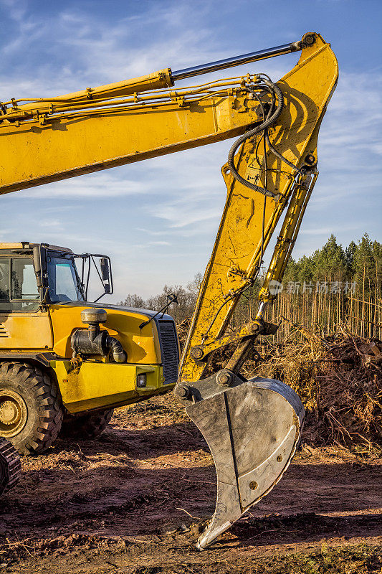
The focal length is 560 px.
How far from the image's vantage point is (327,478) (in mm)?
7879

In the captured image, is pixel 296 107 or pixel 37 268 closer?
pixel 296 107

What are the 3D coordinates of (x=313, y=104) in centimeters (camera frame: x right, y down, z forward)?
(116, -173, 534)

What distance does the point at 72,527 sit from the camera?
537 cm

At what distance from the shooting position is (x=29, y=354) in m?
8.32

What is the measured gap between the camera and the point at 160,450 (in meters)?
9.41

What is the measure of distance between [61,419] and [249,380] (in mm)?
4296

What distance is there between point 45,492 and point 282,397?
11.4ft

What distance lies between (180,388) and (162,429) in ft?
21.8

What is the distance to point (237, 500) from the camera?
466 centimetres

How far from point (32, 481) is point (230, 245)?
3.96m

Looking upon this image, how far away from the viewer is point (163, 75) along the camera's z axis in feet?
19.5

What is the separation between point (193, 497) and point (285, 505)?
103 centimetres

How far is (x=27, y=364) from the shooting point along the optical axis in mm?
8367

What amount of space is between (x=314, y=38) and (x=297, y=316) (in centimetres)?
2754

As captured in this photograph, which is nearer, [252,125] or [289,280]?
[252,125]

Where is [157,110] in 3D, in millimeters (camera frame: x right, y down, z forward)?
(-355, -1863, 5934)

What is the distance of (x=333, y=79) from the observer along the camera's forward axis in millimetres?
5309

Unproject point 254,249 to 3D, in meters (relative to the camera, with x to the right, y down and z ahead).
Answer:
(0.60, -0.36, 5.32)

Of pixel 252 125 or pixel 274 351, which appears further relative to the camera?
pixel 274 351

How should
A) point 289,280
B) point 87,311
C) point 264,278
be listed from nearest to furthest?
1. point 264,278
2. point 87,311
3. point 289,280

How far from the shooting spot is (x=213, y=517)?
471 centimetres

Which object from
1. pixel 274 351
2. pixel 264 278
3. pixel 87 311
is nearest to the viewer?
pixel 264 278
